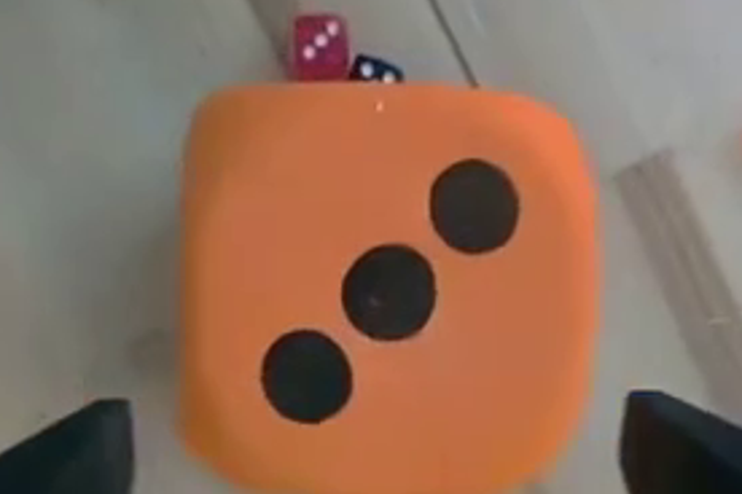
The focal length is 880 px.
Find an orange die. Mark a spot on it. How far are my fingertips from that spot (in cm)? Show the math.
Where the fingertips would meet: pixel (402, 447), depth ≈ 10.9 cm
Orange die: pixel (388, 202), depth ≈ 15.9 cm
Forward = object depth − fingertip depth = 15.9 − 10.9 = 5.0 cm
Right of the fingertips ≈ 0.2 cm
Down from the fingertips ≈ -3.6 cm
Straight-line distance = √(forward² + right² + down²) = √(5.0² + 0.2² + (-3.6)²) = 6.2 cm
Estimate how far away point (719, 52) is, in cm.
24.2
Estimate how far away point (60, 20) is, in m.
0.23
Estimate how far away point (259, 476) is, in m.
0.16
